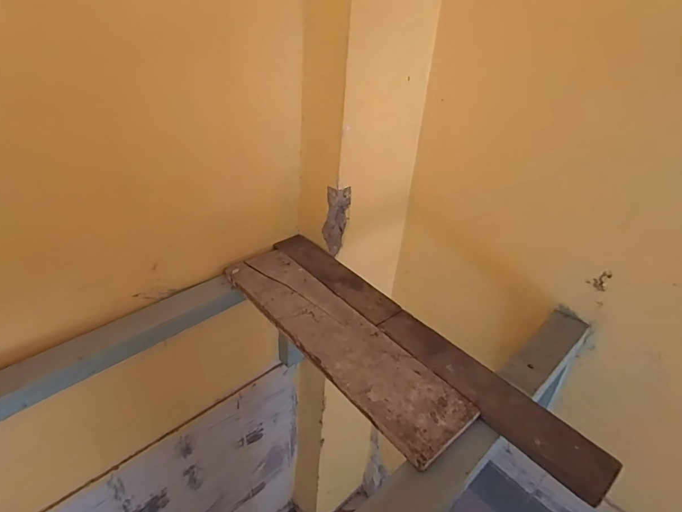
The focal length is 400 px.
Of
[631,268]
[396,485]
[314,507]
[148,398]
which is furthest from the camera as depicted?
[314,507]

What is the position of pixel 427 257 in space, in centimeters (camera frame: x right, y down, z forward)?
(19.6, 0.3, 92.4)

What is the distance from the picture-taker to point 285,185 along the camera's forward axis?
820 millimetres

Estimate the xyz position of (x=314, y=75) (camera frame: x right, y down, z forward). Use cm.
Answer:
(-4.8, -32.3, 71.4)

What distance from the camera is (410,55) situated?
751 mm

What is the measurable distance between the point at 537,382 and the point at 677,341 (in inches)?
9.47

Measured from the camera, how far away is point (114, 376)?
2.692 ft

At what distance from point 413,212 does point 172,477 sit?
814 mm

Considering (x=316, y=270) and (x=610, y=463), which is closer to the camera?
(x=610, y=463)

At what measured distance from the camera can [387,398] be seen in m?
0.55

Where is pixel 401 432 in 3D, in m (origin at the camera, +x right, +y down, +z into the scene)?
(0.076, 0.220, 0.512)

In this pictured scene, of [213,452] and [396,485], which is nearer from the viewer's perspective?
[396,485]

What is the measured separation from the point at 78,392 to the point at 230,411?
327 mm

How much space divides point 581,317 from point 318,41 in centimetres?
67.2

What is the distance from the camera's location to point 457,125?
80.6 cm

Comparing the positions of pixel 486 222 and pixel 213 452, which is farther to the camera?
pixel 213 452

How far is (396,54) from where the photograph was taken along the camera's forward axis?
723 millimetres

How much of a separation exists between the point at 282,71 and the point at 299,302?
411 mm

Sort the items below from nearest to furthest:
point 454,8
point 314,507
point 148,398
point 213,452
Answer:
point 454,8, point 148,398, point 213,452, point 314,507

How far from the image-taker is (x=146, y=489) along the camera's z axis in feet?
2.91

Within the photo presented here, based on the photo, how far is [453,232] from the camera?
2.868 feet

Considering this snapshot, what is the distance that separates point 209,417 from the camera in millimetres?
931

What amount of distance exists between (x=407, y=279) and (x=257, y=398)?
486mm
